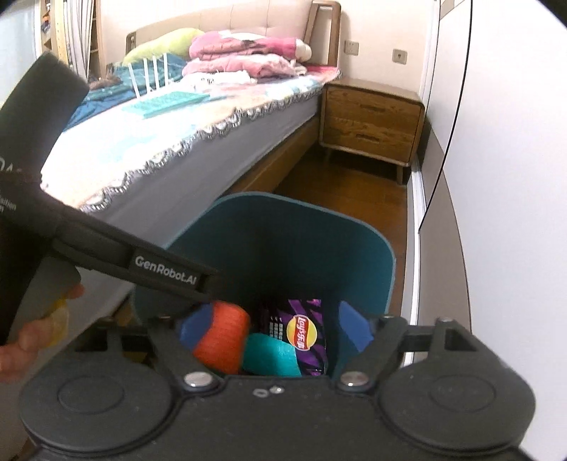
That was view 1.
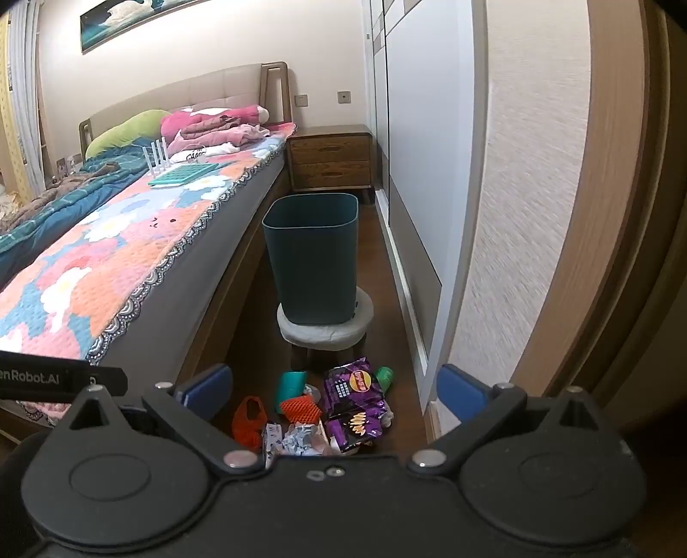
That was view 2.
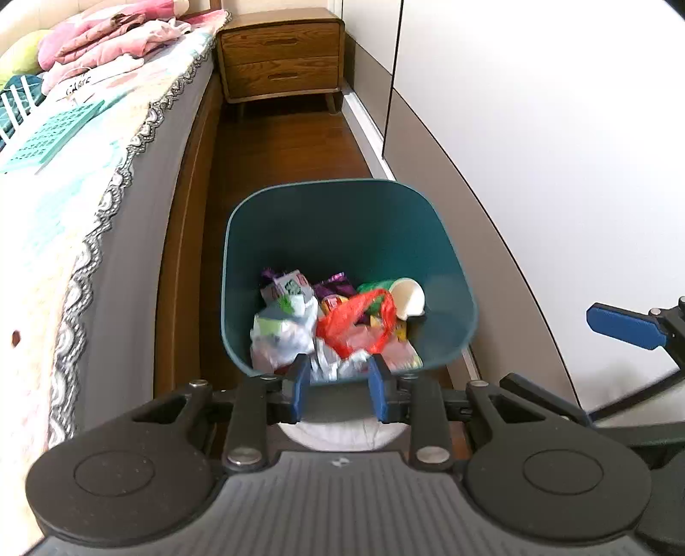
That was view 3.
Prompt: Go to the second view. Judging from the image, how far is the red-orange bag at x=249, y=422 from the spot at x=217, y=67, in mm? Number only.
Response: 2052

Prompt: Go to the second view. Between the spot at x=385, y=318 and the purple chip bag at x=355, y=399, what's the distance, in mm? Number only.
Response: 405

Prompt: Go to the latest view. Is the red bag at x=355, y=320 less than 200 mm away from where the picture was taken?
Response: No.

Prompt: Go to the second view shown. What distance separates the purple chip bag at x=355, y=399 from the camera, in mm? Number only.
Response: 726

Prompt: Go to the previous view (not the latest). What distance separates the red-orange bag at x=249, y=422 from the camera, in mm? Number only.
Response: 728

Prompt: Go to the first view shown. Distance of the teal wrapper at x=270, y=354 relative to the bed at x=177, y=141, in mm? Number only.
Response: 394

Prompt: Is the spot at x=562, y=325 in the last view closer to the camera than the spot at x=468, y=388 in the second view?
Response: No.

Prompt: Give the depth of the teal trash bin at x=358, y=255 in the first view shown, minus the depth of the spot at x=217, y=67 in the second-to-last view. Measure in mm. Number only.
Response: -1268

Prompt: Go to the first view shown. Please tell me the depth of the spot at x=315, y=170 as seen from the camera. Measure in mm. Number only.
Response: 1262

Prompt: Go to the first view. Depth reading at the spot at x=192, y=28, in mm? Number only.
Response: 1121

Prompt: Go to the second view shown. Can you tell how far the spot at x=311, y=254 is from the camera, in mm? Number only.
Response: 676

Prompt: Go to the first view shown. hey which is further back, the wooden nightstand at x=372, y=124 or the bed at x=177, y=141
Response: wooden nightstand

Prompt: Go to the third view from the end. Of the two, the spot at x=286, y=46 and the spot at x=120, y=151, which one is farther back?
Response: spot at x=286, y=46

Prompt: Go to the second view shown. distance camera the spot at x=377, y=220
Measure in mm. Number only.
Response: 1666

